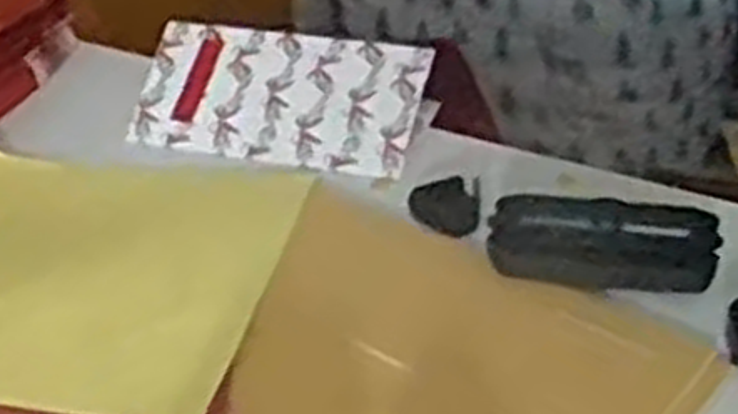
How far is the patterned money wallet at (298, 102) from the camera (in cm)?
75.7
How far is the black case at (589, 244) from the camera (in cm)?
63.6
